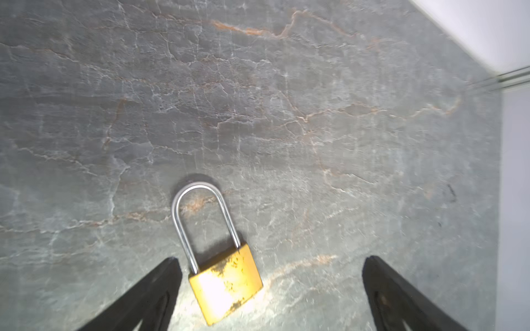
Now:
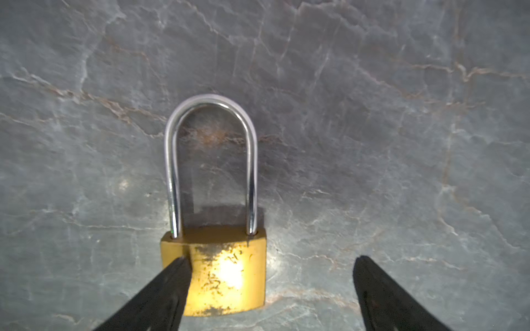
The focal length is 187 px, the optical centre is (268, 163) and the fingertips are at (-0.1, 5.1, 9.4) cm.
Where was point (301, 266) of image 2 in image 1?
[275, 253]
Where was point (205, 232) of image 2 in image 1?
[212, 260]
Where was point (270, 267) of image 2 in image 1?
[258, 263]
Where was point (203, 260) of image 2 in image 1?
[218, 275]
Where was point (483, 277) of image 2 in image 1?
[370, 206]
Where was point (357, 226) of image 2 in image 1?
[293, 213]
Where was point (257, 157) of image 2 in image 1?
[225, 203]
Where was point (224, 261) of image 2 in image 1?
[230, 269]
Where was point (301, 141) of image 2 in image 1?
[244, 184]
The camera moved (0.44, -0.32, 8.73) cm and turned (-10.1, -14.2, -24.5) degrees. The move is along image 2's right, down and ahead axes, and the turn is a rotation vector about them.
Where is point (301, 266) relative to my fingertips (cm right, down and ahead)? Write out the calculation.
Same point in image 1: (275, 253)
Lens distortion: small
Without the rotation = (275, 253) rotated by (10.1, 14.2, 24.5) degrees = (289, 222)
Shift in y = 222 - 266 = -44 px
Pixels from centre = 222 - 163 = 59 px
Depth = (focal length × move down - pixels from centre × move ahead) / shift = (187 × (-0.32) - 59 × 8.73) / (-44) = (-59.84 - 515.07) / (-44) = -574.91 / (-44) = 13.1 cm
Right of the camera ≈ 2.3 cm
Down from the camera ≈ 6.8 cm
Offset = (right, down, depth) - fingertips = (2.3, 6.8, 13.1) - (-0.1, 5.1, 9.4) = (2.4, 1.7, 3.7) cm
Between the fingers? no
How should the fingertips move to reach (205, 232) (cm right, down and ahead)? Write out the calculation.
Same point in image 1: (212, 260)
Lens distortion: small, but non-square pixels can throw off triangulation
Estimated depth ≈ 10.6 cm
Right of the camera ≈ -3.6 cm
Down from the camera ≈ 3.7 cm
Offset = (right, down, depth) - fingertips = (-3.6, 3.7, 10.6) - (-0.1, 5.1, 9.4) = (-3.5, -1.4, 1.2) cm
Between the fingers? no
